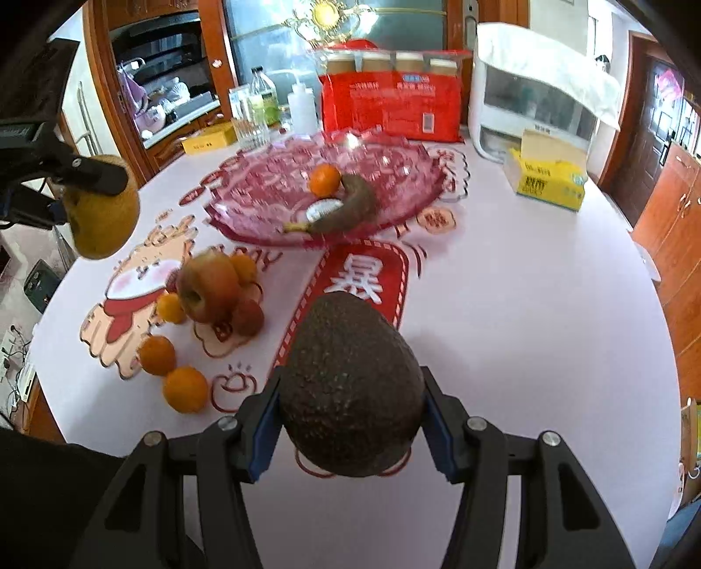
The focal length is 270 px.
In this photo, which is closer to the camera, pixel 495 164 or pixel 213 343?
pixel 213 343

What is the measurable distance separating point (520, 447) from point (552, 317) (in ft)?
0.72

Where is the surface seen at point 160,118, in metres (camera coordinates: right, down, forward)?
(-1.095, -1.052, 0.963)

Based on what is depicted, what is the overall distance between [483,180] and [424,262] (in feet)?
0.79

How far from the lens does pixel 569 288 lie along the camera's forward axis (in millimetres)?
239

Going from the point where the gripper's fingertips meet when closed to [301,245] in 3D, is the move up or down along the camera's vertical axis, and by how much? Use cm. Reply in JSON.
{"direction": "up", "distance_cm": 8.0}

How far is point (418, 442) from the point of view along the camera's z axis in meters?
0.17

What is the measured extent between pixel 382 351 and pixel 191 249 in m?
0.34

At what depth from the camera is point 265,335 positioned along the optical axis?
0.24m

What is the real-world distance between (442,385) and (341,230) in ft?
0.60

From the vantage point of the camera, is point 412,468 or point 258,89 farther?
point 258,89

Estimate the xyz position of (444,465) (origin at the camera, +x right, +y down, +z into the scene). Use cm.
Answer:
(2.9, 5.1, 6.9)

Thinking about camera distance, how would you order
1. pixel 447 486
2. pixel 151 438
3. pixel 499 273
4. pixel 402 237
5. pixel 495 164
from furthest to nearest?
1. pixel 495 164
2. pixel 402 237
3. pixel 499 273
4. pixel 447 486
5. pixel 151 438

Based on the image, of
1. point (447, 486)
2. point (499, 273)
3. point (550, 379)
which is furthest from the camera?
point (499, 273)

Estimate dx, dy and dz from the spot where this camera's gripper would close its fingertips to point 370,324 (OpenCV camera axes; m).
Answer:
(0.006, -0.028, -0.028)

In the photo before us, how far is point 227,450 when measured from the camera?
0.07m

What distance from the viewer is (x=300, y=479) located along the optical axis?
0.530ft

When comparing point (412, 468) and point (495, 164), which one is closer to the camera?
point (412, 468)

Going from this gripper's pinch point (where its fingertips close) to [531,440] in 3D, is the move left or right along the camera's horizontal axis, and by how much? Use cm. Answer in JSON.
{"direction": "right", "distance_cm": 6.0}

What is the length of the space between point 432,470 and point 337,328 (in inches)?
5.59

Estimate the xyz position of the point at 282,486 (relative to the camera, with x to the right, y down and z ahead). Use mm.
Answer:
(-50, 136, 158)

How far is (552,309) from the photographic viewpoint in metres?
0.23

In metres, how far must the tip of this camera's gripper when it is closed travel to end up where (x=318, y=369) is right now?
0.04

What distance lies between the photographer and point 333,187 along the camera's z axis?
33.1cm

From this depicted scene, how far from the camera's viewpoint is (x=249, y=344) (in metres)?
0.23

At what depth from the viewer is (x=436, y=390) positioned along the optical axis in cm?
9.7

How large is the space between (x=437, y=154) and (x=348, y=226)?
1.004 ft
